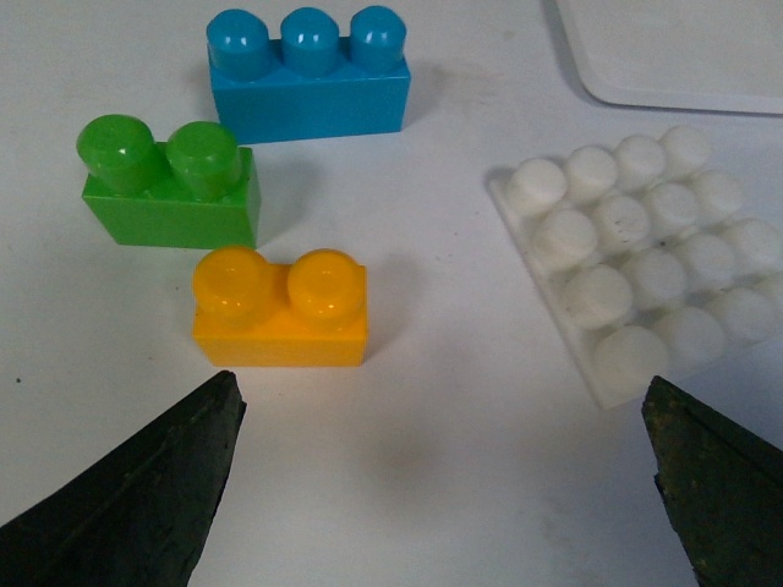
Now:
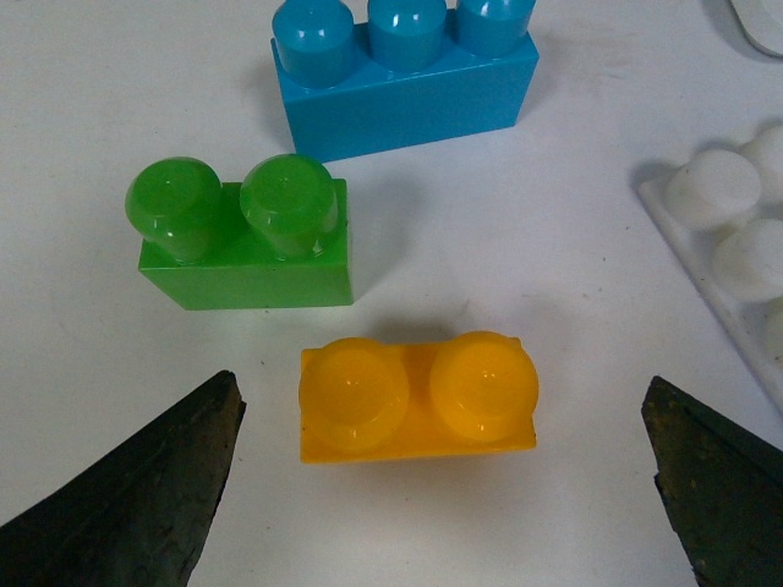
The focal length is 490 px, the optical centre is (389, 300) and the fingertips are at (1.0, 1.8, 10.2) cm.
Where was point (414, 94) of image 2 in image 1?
[315, 95]
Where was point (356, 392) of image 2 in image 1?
[232, 276]
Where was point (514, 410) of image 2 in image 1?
[342, 296]
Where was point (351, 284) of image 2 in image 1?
[255, 233]
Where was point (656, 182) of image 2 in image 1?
[500, 181]
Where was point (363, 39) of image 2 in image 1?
[278, 51]
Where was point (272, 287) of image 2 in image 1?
[188, 225]
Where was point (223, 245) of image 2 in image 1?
[151, 185]
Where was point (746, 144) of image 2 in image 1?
[567, 159]
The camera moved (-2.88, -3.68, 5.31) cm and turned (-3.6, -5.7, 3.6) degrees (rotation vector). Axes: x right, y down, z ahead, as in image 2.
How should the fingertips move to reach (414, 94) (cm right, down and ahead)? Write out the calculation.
Match in image 1: (315, 95)
Lens distortion: small
Without the rotation = (315, 95) rotated by (3.6, 5.7, -3.6) degrees = (349, 64)
Disparity in x = 349 - 414 = -65 px
Pixels from centre = 349 - 389 = -40 px
Depth = (focal length × move right - pixels from centre × move ahead) / disparity = (490 × (-2.88) - (-40) × 5.31) / (-65) = (-1411.2 - (-212.4)) / (-65) = -1198.8 / (-65) = 18.4 cm
Right of the camera = (x - centre x) × depth / focal length = (414 - 389) × 18.4 / 490 = 0.9 cm
Down from the camera = (y - centre y) × depth / focal length = (94 - 300) × 18.4 / 490 = -7.7 cm
Offset = (right, down, depth) - fingertips = (0.9, -7.7, 18.4) - (1.0, 1.8, 10.2) = (-0.1, -9.5, 8.2) cm
Would closing now pinch that exact spot? no
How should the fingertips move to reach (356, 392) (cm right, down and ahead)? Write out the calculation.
Match in image 1: (232, 276)
Lens distortion: small
Without the rotation = (232, 276) rotated by (3.6, 5.7, -3.6) degrees = (282, 254)
Disparity in y = 254 - 392 = -138 px
Pixels from centre = 254 - 300 = -46 px
Depth = (focal length × move down - pixels from centre × move ahead) / disparity = (490 × (-3.68) - (-46) × 5.31) / (-138) = (-1803.2 - (-244.26)) / (-138) = -1558.94 / (-138) = 11.3 cm
Right of the camera = (x - centre x) × depth / focal length = (356 - 389) × 11.3 / 490 = -0.8 cm
Down from the camera = (y - centre y) × depth / focal length = (392 - 300) × 11.3 / 490 = 2.1 cm
Offset = (right, down, depth) - fingertips = (-0.8, 2.1, 11.3) - (1.0, 1.8, 10.2) = (-1.8, 0.3, 1.1) cm
Would closing now pinch that exact spot? maybe
